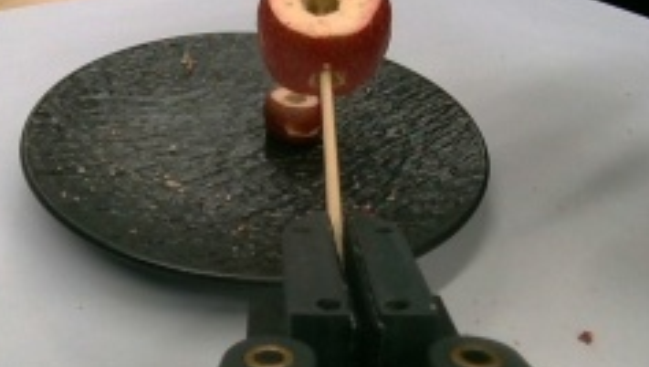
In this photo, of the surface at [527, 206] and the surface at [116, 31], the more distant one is the surface at [116, 31].
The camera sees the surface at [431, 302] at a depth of 79 mm.
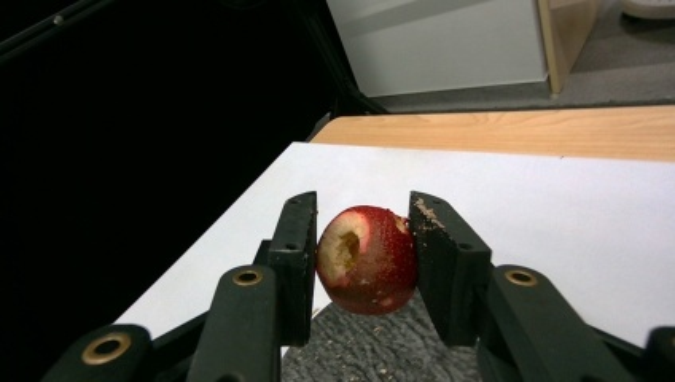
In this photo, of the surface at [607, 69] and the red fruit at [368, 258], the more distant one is the surface at [607, 69].
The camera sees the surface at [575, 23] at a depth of 1269 mm.
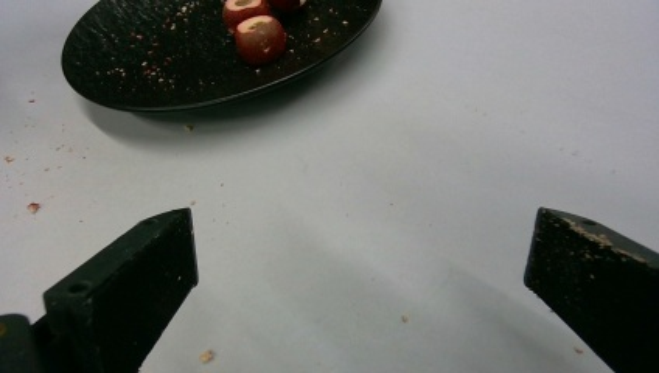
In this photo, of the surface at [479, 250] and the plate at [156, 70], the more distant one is the plate at [156, 70].
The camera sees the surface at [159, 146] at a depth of 181 mm.
